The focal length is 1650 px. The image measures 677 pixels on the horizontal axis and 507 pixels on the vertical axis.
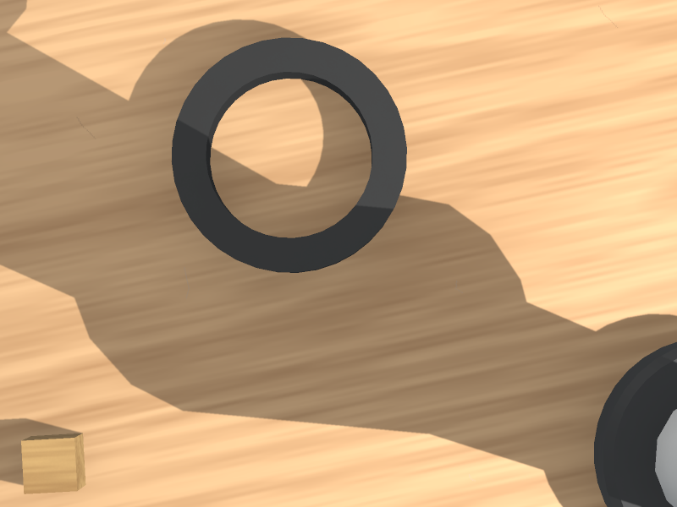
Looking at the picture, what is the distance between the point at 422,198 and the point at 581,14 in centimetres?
11.5

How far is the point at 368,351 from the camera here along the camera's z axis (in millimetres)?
772

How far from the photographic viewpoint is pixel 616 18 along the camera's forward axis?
30.51 inches

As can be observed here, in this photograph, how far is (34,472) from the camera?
0.747 meters

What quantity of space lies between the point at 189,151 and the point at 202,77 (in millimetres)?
35

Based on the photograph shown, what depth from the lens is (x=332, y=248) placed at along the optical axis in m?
0.749

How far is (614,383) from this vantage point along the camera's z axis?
2.529 ft

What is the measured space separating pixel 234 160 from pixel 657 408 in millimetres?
226

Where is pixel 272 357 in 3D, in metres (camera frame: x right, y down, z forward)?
(-0.031, 0.049, 0.772)

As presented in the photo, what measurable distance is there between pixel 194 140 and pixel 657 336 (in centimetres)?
23.4

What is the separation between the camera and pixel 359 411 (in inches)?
30.36

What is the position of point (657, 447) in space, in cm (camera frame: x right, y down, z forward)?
(14.2, 8.6, 73.2)

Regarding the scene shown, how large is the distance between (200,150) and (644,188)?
0.208 m

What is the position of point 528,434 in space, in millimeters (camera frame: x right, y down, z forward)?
(89, 85, 770)

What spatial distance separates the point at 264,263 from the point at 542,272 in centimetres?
13.1

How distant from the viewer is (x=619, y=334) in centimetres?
77.1

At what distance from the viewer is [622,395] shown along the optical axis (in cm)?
73.9

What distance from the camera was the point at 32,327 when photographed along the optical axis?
2.535ft
